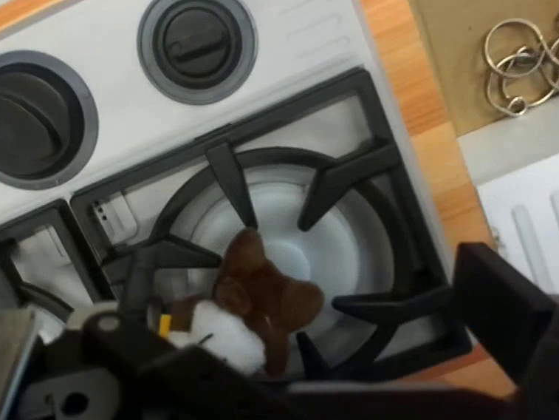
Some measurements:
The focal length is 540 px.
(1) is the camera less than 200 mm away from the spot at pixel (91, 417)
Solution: Yes.
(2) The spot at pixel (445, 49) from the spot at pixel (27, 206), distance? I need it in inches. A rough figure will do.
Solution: 10 in.
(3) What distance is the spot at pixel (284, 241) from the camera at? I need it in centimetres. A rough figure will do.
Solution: 23 cm.
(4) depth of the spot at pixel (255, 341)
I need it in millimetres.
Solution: 203 mm.
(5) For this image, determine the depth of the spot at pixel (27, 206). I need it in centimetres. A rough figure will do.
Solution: 22 cm.
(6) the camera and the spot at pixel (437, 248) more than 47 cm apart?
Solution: No.
